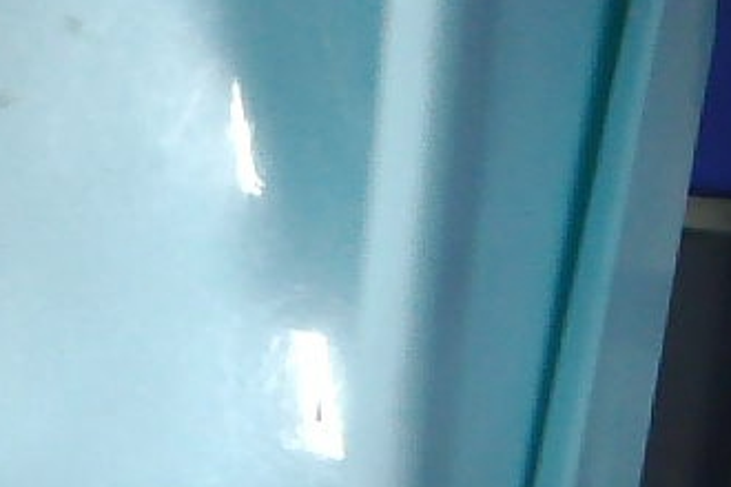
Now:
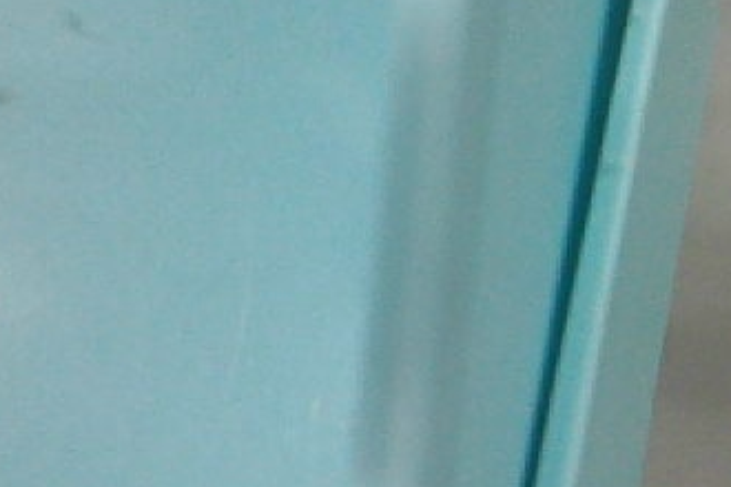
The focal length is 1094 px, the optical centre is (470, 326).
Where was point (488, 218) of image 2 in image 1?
[484, 228]
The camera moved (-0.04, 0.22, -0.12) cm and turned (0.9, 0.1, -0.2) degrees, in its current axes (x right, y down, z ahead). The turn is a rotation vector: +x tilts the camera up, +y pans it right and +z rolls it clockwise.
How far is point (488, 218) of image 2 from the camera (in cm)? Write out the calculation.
In image 1: (484, 228)
Lens distortion: small
Without the rotation = (484, 228) rotated by (-0.9, -0.1, 0.2) degrees = (482, 245)
Parallax in y = 245 - 218 = 27 px
Pixels from centre = 245 - 326 = -81 px
Depth = (focal length · move down - pixels from centre · move ahead) / parallax = (1094 · 0.22 - (-81) · (-0.12)) / 27 = (240.68 - 9.72) / 27 = 230.96 / 27 = 8.6 cm
